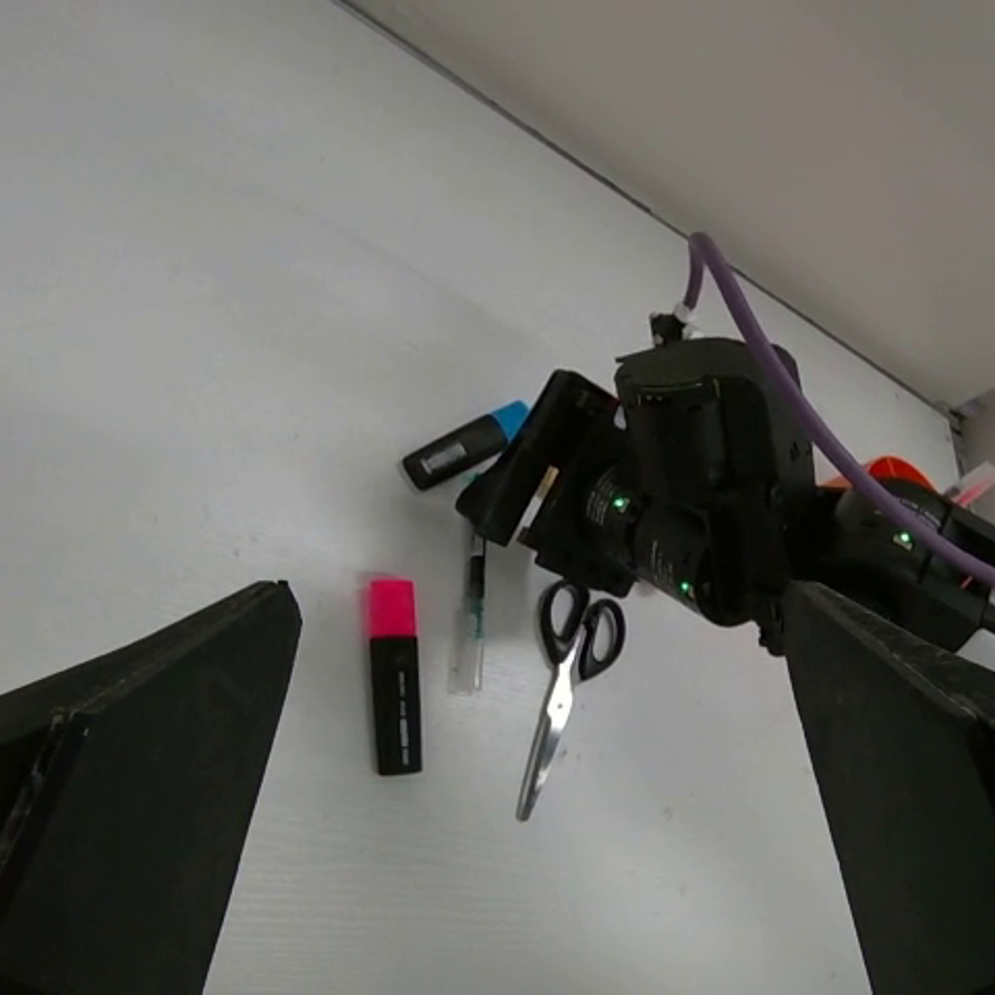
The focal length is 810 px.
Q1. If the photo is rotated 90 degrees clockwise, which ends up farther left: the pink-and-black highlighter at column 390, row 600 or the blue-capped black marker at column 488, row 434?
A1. The pink-and-black highlighter

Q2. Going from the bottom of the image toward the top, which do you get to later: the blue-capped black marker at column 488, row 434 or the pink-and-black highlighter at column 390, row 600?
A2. The blue-capped black marker

